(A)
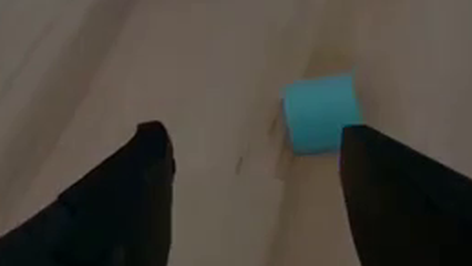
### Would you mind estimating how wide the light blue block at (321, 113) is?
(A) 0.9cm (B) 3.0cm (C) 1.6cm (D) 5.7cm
(B)

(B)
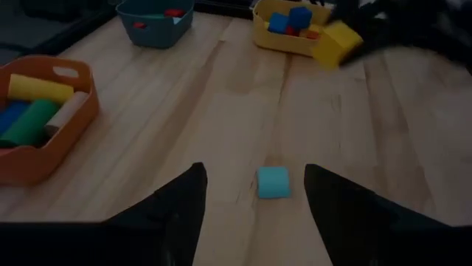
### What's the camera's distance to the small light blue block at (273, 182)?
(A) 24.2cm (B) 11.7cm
(A)

